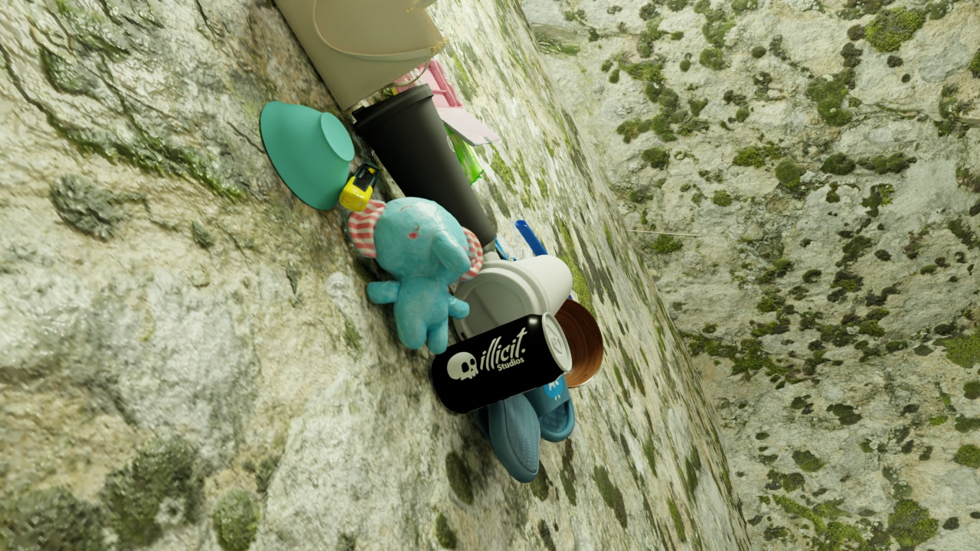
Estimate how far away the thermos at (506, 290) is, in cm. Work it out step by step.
Edges: (456, 296), (568, 267)
Actual span across the line of sight ≈ 16.1 cm
Span in the image = √((568 − 456)² + (296 − 267)²) = 116 px
Focal length ≈ 700 px
Distance = focal length × actual span ÷ span in the image = 700 × 16.1 ÷ 116 = 97.2 cm
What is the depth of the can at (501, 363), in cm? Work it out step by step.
Edges: (434, 388), (566, 338)
Actual span across the line of sight ≈ 16.1 cm
Span in the image = √((566 − 434)² + (388 − 338)²) = 141 px
Distance = focal length × actual span ÷ span in the image = 700 × 16.1 ÷ 141 = 79.9 cm
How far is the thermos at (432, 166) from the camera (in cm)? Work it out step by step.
Edges: (415, 85), (492, 249)
Actual span across the line of sight ≈ 22.7 cm
Span in the image = √((492 − 415)² + (249 − 85)²) = 181 px
Distance = focal length × actual span ÷ span in the image = 700 × 22.7 ÷ 181 = 87.8 cm
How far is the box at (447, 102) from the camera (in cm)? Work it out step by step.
Edges: (415, 69), (476, 145)
Actual span across the line of sight ≈ 14.7 cm
Span in the image = √((476 − 415)² + (145 − 69)²) = 97 px
Distance = focal length × actual span ÷ span in the image = 700 × 14.7 ÷ 97 = 106.1 cm
